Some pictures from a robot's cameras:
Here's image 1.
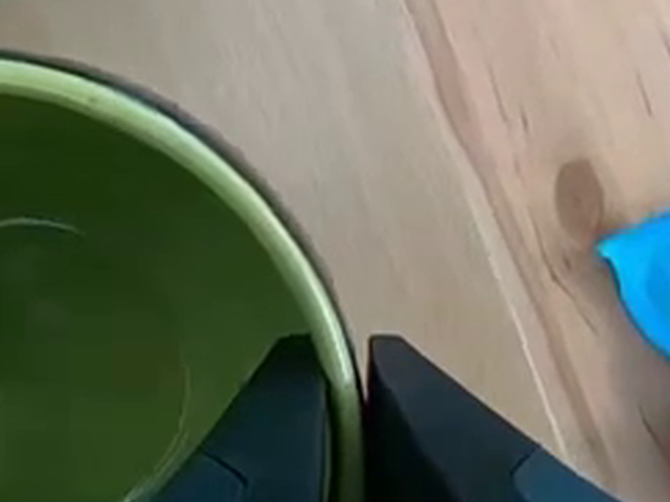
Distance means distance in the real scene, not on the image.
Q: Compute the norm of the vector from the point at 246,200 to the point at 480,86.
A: 26.3 centimetres.
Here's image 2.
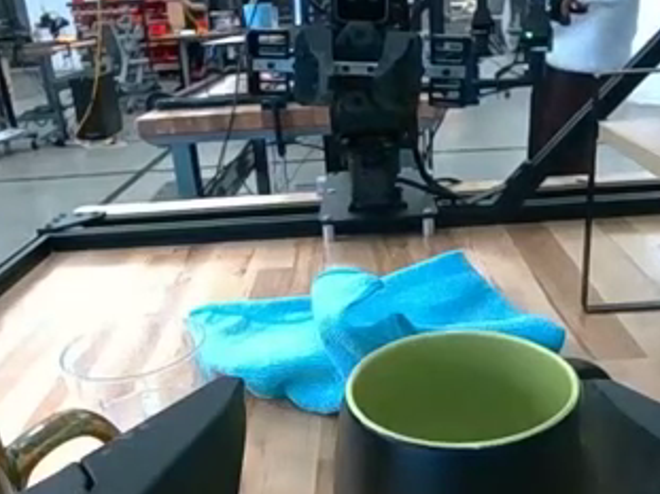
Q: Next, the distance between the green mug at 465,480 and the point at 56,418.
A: 15.6 centimetres.
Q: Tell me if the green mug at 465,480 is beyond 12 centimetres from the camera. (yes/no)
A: Yes.
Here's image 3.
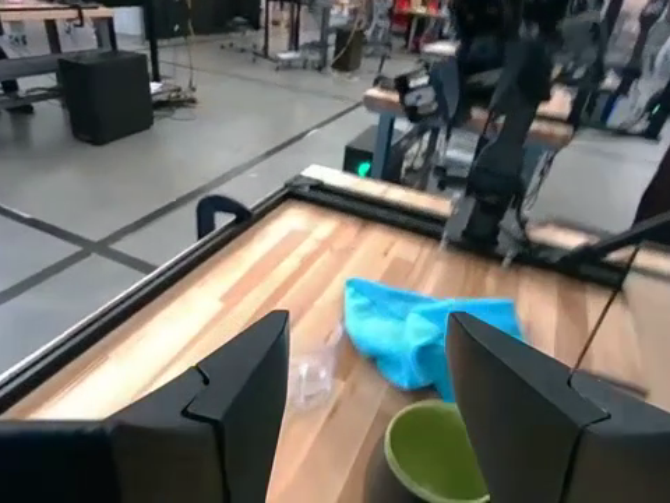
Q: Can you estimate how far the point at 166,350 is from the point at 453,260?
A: 47.2 centimetres.
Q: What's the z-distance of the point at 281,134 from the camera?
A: 396.9 centimetres.
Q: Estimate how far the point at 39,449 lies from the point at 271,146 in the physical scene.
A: 378.0 centimetres.
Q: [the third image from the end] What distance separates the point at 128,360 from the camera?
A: 14.3 centimetres.
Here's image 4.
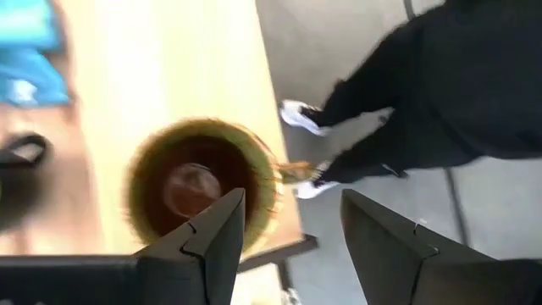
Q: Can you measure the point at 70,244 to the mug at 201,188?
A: 24.5 centimetres.
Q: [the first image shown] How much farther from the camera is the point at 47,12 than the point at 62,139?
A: 24.2 centimetres.
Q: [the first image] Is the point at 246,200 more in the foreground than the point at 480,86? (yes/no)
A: Yes.
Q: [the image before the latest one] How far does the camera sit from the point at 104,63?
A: 319.4 centimetres.
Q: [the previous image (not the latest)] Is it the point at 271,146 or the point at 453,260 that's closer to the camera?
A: The point at 453,260.
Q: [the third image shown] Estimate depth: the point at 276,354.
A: 8.9 centimetres.
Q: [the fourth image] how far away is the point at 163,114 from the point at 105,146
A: 9.6 centimetres.
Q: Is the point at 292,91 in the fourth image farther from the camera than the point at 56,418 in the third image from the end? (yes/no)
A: Yes.
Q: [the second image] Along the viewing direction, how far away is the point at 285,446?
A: 40.6 centimetres.
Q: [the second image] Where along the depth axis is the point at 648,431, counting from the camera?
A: 8.0 centimetres.
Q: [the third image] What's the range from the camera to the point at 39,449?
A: 3.5 centimetres.
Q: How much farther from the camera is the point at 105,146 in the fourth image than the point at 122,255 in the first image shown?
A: 26.6 centimetres.
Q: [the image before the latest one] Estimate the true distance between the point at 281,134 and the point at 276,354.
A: 404.4 centimetres.
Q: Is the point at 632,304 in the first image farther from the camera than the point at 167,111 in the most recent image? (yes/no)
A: No.
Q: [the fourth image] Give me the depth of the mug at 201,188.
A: 27.3 centimetres.
